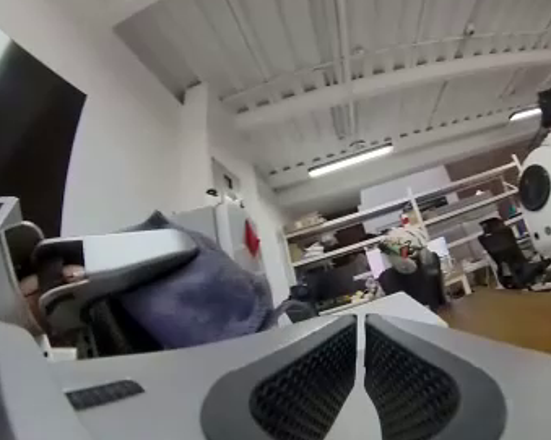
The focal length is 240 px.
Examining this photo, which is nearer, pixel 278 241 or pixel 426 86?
pixel 426 86

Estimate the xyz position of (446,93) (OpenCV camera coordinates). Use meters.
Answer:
(2.192, -1.710, 2.439)

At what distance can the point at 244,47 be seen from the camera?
179.7 centimetres

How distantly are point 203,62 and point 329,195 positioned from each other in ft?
9.13

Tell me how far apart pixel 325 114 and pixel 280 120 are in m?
0.65

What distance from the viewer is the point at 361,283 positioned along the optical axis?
3060 mm

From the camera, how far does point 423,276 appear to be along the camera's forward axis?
1.57m

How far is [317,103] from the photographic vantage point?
231.9 cm

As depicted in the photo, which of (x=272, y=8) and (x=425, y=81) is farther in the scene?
(x=425, y=81)

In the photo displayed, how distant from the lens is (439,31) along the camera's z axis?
156.8cm

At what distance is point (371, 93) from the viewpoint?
2.19 metres

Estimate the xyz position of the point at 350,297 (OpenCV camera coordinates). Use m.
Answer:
(0.907, 1.025, 3.022)

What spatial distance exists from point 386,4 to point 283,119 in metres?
1.49

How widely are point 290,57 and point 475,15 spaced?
1.90m

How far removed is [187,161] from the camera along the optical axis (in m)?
1.88

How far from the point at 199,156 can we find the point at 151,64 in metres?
0.91

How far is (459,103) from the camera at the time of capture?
8.725 feet

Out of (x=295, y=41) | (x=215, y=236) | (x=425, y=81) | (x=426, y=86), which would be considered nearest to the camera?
(x=215, y=236)

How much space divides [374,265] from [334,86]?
2.12 metres

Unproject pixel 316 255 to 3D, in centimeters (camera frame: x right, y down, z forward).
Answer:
(58.2, 53.8, 364.5)

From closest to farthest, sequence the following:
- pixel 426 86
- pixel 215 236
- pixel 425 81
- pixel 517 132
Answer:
1. pixel 215 236
2. pixel 425 81
3. pixel 426 86
4. pixel 517 132

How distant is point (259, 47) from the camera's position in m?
1.81

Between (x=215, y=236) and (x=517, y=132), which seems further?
(x=517, y=132)
